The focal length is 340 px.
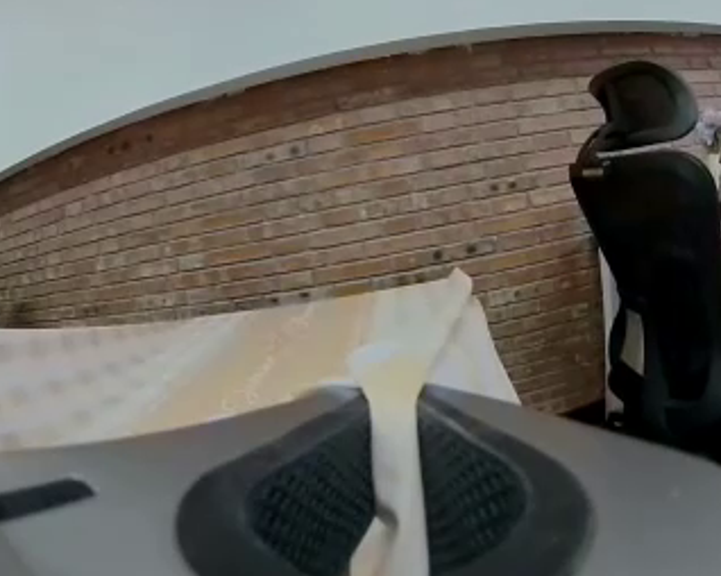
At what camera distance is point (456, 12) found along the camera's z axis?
75.3cm

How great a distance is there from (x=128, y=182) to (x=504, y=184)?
1.361m

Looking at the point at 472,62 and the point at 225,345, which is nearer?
the point at 225,345

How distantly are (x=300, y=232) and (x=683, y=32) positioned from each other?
161.4cm

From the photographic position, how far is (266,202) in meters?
1.105

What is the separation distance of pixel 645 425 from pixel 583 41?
1205mm

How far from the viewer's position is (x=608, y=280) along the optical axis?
98.6 cm

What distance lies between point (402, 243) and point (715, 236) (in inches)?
32.66

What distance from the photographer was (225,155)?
3.537ft

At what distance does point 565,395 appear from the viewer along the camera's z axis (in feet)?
3.881

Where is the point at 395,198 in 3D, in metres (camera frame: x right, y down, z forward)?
(0.109, -0.281, 1.053)

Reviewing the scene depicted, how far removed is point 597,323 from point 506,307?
36.5 cm

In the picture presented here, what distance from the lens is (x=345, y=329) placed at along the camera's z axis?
2.414 feet

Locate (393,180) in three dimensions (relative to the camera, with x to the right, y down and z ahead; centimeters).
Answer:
(10.1, -33.7, 103.9)

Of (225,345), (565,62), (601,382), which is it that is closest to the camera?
(225,345)

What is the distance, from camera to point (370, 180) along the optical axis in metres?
1.047

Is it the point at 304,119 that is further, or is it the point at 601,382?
the point at 601,382

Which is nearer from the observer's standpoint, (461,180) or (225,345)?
(225,345)

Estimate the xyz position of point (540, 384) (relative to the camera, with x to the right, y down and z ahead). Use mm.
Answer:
(650, 376, 1178)

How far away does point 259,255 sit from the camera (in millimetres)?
1155

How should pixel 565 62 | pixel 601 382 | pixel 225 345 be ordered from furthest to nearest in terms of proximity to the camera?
1. pixel 601 382
2. pixel 565 62
3. pixel 225 345

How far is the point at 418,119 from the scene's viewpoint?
0.977 metres

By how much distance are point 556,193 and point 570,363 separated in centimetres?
62.8
